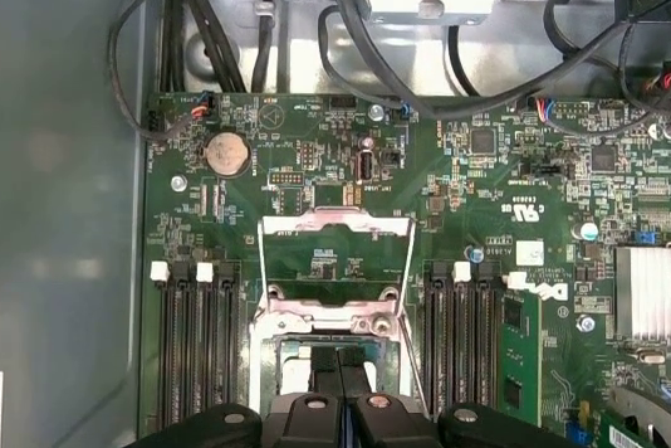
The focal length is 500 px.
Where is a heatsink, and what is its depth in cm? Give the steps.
Position in the image: (666, 285)
Edges: (665, 248), (665, 339)
Size in pixels = 339 - 248 = 91 px
True size ≈ 4.1 cm
Depth = focal length × true size / size in pixels = 500 × 4.1 / 91 = 22.5 cm
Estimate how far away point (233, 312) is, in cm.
23.4
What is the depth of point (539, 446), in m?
0.10
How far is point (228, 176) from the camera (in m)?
0.24
